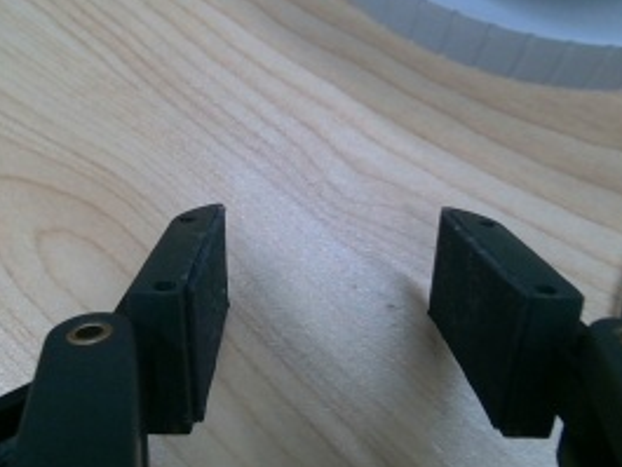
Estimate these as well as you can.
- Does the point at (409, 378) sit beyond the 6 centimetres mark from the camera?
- Yes
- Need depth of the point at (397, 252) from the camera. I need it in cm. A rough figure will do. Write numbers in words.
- Twelve centimetres
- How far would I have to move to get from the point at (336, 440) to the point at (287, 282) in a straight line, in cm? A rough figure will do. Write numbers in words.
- Three centimetres
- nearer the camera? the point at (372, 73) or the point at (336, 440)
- The point at (336, 440)
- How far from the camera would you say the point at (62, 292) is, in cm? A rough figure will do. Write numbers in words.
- Eleven centimetres
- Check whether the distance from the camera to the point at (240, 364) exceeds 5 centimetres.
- Yes
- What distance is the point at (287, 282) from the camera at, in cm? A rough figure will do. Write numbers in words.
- Eleven centimetres
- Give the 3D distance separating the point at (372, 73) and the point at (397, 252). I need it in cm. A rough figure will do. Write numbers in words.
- Six centimetres
